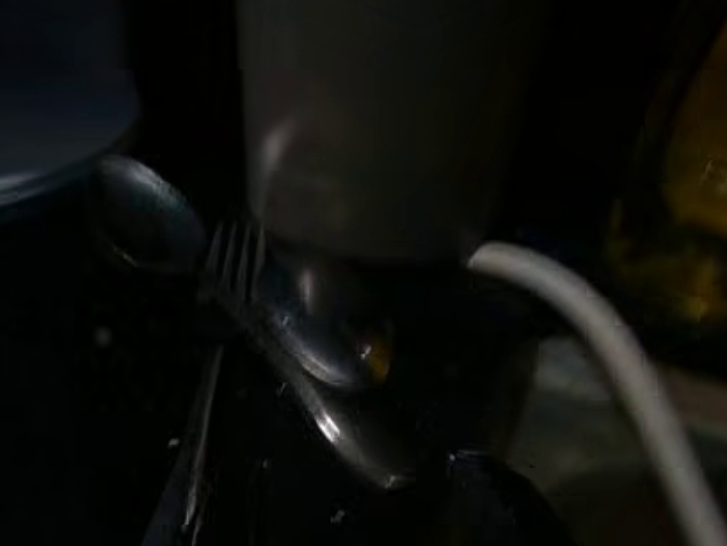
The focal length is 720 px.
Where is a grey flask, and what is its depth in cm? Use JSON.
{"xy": [383, 88], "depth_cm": 24.2}
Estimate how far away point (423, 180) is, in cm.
25.9
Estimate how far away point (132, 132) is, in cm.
33.5
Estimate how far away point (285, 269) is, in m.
0.269
